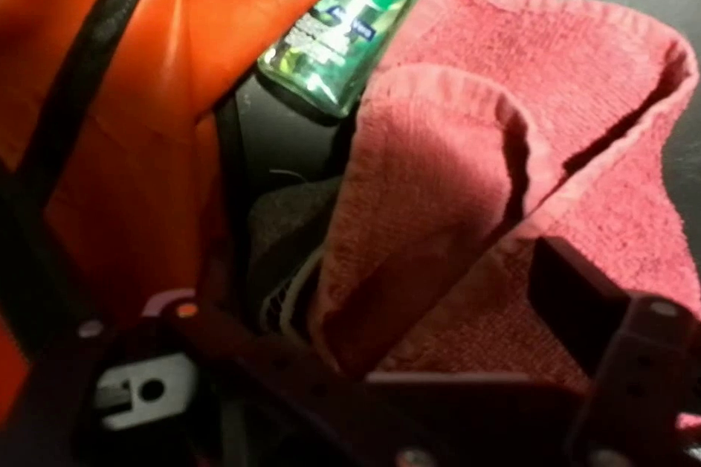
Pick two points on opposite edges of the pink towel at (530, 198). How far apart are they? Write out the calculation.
Actual size ≈ 11.3 cm
Endpoints: (351, 154), (683, 236)
Size in pixels = √((683 - 351)² + (236 - 154)²) = 342 px
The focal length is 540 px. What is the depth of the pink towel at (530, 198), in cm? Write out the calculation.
Depth = focal length × actual size / size in pixels = 540 × 11.3 / 342 = 17.8 cm
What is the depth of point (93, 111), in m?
0.17
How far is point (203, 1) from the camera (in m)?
0.18
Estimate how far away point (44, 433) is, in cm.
8.1
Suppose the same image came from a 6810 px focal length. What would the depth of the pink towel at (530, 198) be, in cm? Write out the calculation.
Depth = focal length × actual size / size in pixels = 6810 × 11.3 / 342 = 225.0 cm
